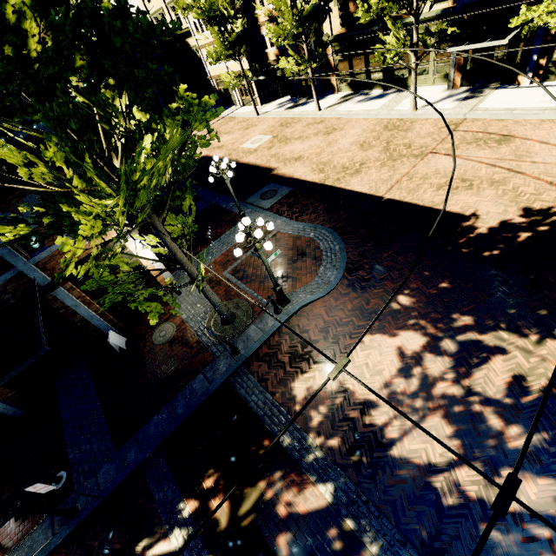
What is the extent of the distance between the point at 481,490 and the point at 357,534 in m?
2.55

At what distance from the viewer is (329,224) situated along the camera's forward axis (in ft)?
40.8

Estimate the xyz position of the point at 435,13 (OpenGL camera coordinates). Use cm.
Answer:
(929, 1558, -1638)

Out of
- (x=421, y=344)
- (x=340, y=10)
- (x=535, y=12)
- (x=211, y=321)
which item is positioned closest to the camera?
(x=421, y=344)

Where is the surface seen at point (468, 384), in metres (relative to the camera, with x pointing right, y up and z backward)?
(4.54, -2.53, -6.61)

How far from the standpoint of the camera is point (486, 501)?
17.1 feet

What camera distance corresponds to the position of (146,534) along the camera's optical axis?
652 cm

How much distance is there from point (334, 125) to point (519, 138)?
11191 millimetres

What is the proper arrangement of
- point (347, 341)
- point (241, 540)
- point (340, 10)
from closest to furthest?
point (241, 540)
point (347, 341)
point (340, 10)

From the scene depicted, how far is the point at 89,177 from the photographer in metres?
4.76

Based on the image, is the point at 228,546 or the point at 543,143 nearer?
the point at 228,546

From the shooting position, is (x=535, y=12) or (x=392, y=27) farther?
(x=392, y=27)

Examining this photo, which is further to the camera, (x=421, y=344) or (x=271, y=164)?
(x=271, y=164)

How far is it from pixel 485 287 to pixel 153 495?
1067 cm

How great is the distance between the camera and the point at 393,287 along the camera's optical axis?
913cm

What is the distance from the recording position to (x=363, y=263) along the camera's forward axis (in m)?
10.3

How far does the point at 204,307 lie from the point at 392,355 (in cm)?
697

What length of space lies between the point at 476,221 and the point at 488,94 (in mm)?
11494

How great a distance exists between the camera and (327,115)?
70.7 feet

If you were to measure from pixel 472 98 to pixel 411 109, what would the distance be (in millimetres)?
3198

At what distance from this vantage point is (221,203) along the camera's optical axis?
54.9 ft

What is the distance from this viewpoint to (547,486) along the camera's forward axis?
16.8 ft

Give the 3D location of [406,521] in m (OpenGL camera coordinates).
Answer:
(2.47, -4.70, -5.36)
